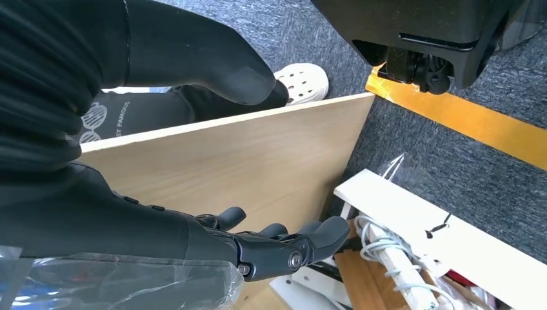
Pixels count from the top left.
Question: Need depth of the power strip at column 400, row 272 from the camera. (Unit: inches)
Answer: 18.2 inches.

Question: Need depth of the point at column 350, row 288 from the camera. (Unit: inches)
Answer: 21.0 inches.

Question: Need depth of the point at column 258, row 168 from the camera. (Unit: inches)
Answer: 16.6 inches.

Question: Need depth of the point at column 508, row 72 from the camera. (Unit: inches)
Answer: 17.8 inches.

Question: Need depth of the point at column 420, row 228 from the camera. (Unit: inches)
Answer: 20.1 inches.

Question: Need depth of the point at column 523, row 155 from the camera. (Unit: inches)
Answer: 18.6 inches.

